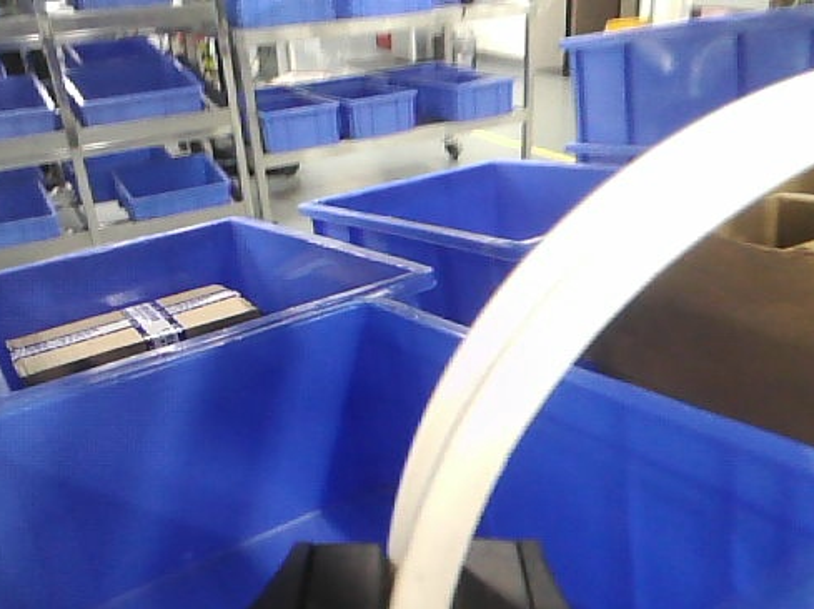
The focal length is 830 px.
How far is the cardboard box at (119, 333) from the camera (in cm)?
87.8
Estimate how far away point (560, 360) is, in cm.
9.8
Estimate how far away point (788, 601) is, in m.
0.274
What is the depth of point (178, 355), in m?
0.575
